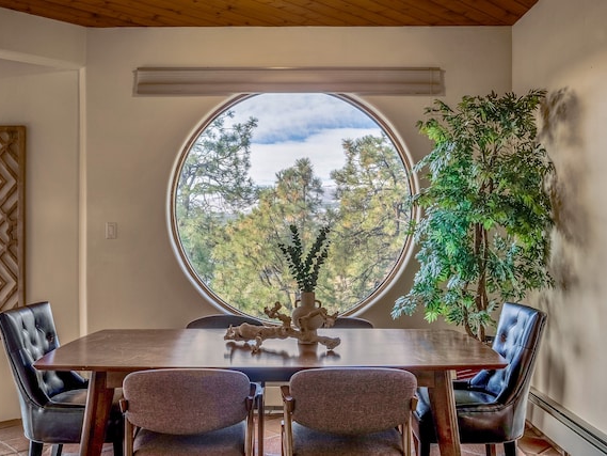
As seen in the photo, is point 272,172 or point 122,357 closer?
point 122,357

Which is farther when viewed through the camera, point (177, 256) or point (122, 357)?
point (177, 256)

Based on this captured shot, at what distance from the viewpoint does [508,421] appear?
2.21 meters

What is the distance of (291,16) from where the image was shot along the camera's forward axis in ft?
11.5

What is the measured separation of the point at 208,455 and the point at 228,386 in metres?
0.29

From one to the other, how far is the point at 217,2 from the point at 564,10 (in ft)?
6.44

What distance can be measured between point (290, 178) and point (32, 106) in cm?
178

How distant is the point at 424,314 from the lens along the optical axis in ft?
11.9

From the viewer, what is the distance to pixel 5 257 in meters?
3.53

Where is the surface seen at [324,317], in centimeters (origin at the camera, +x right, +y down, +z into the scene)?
(9, 38, 236)

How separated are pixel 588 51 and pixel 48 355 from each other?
9.37ft

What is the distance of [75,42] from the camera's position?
356cm

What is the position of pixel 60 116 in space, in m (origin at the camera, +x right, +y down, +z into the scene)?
(-1.61, -0.74, 3.61)

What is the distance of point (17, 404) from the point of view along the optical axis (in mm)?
3521

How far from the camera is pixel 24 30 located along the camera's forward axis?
11.0 feet

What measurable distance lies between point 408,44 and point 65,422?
9.92ft

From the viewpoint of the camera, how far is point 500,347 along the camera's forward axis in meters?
2.51

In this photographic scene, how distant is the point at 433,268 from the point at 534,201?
0.64 m

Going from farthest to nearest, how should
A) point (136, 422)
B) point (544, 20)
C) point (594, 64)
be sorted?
1. point (544, 20)
2. point (594, 64)
3. point (136, 422)

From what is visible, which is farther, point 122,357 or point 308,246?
point 308,246

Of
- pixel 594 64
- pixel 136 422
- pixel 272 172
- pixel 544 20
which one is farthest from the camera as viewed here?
pixel 272 172

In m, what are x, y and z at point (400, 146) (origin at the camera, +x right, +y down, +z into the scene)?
(0.66, -0.55, 3.75)

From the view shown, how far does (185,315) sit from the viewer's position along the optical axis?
3649 millimetres
